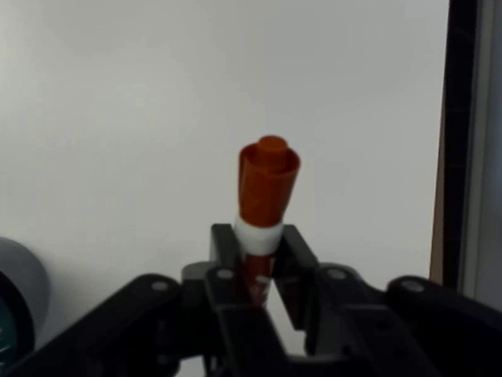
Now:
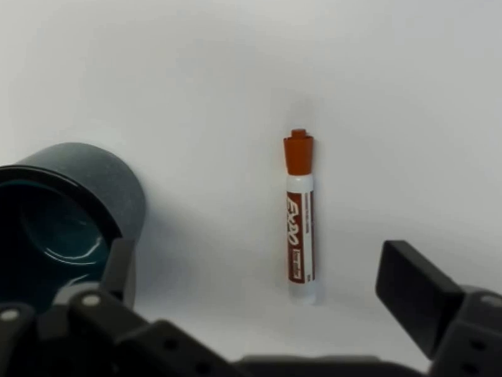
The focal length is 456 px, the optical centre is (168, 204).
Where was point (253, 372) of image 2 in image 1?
on the gripper
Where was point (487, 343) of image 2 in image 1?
on the gripper
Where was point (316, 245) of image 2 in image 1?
hidden
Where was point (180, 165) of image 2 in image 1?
[72, 232]
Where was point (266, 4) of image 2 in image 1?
[107, 82]
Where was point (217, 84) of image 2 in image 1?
[86, 154]
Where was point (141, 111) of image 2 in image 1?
[25, 192]
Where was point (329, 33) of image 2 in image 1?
[164, 94]
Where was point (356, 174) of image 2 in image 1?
[223, 199]
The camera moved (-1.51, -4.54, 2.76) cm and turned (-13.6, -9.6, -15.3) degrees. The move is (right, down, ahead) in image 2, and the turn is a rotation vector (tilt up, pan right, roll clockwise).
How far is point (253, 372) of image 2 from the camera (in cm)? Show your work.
Match in image 1: it moves with the camera, so can't triangulate
Depth by eye ≈ 9.1 cm
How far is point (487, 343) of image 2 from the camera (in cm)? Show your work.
Match in image 1: it moves with the camera, so can't triangulate
Depth by eye ≈ 9.2 cm
